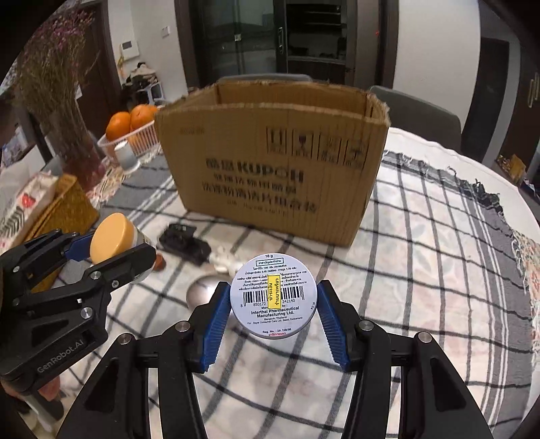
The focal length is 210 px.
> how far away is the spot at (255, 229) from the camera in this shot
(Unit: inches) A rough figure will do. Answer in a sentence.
The spot at (255, 229) has a depth from the camera of 10 inches.
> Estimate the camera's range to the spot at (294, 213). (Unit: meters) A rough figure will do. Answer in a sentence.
The estimated depth of the spot at (294, 213) from the camera is 0.21 meters.
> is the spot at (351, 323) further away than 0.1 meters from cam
no
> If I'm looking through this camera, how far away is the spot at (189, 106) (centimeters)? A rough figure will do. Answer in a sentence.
The estimated depth of the spot at (189, 106) from the camera is 22 centimeters.
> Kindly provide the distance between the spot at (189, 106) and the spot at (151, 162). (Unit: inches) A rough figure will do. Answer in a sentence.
The spot at (151, 162) lies at a distance from the spot at (189, 106) of about 10 inches.
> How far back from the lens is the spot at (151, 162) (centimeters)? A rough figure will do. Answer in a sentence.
The spot at (151, 162) appears at a camera distance of 40 centimeters.
